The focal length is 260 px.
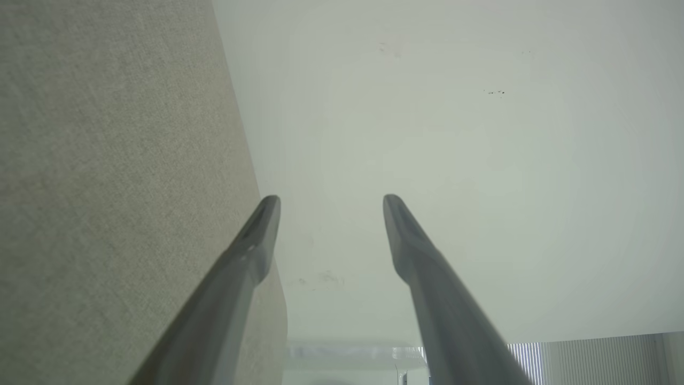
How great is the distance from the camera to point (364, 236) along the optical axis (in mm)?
803

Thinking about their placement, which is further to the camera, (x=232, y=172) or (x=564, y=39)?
(x=564, y=39)

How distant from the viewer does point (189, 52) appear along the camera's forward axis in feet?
0.805

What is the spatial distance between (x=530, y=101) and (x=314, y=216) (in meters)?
0.602

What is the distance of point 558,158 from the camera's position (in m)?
0.662

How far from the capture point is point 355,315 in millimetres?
1057

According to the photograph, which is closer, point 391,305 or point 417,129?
point 417,129

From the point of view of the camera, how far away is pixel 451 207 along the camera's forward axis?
74.7 cm

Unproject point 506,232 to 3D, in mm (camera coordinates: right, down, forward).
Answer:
(523, 151, 808)

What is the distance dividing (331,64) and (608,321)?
1321 mm

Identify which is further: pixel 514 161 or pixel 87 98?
pixel 514 161

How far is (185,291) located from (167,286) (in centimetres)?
2.5

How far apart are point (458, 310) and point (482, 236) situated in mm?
873

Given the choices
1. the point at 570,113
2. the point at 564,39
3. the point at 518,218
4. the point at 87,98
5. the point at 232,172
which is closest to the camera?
the point at 87,98

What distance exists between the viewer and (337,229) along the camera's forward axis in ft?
2.573

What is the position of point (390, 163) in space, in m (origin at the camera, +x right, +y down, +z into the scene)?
(0.130, -0.053, 0.661)

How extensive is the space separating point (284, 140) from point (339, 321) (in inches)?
32.40

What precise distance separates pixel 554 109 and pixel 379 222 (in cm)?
51.3

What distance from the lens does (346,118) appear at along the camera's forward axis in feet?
1.940

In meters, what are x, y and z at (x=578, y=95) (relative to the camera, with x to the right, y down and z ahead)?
(0.543, -0.201, 0.569)

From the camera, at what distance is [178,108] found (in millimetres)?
226

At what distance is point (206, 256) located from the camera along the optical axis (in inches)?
10.30

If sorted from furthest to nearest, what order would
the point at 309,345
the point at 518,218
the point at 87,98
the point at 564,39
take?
1. the point at 309,345
2. the point at 518,218
3. the point at 564,39
4. the point at 87,98
